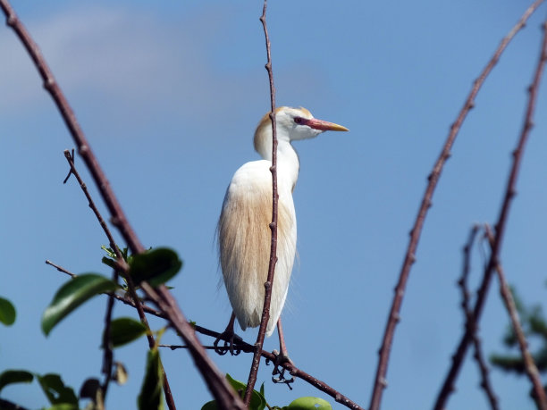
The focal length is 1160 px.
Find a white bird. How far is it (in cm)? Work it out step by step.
Pixel: (257, 221)
Edge pixels: (232, 335), (286, 108)
Size in pixels = sqrt((286 - 232)^2 + (335 - 108)^2) = 233 px
Real size: about 37.0 cm
Distance from the camera = focal length * real size / size in pixels = 1160 * 37.0 / 233 = 184.2 cm
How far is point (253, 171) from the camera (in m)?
1.874
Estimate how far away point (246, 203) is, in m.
1.841
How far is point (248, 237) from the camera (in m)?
1.833
